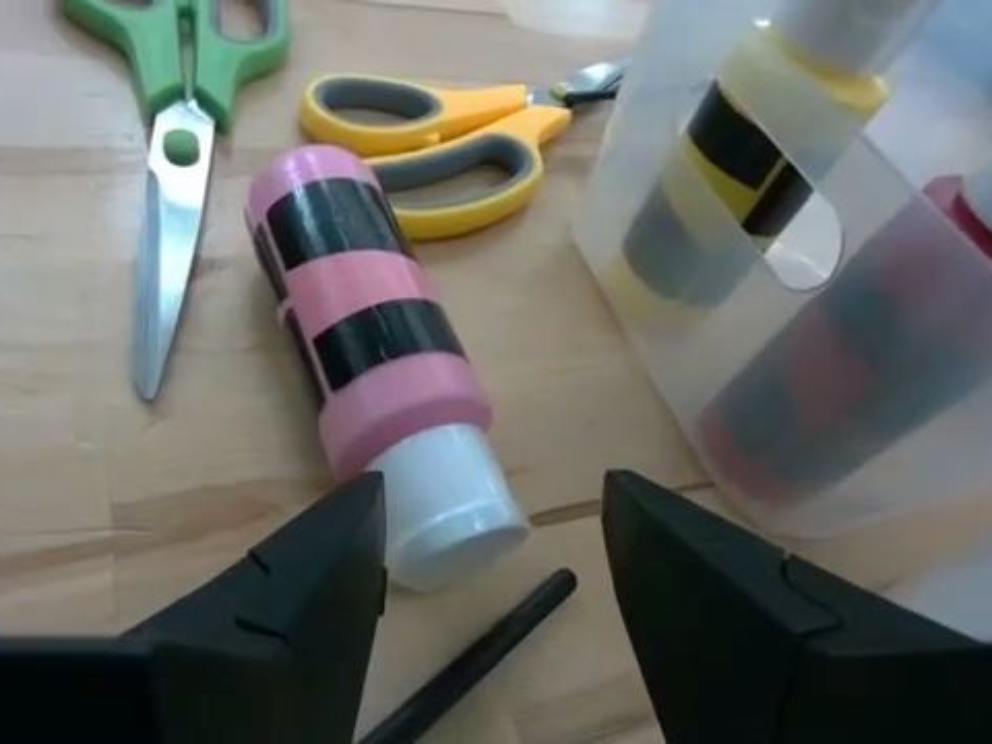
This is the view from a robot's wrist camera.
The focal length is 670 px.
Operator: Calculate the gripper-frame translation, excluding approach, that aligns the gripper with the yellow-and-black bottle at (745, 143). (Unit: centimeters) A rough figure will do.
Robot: Right by 6cm, then up by 5cm.
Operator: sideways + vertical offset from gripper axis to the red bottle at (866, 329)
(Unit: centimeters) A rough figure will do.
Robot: Right by 7cm, then up by 2cm.
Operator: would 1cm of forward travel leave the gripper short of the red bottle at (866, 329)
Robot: Yes.
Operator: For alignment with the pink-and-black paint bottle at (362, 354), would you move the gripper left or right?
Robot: Left.
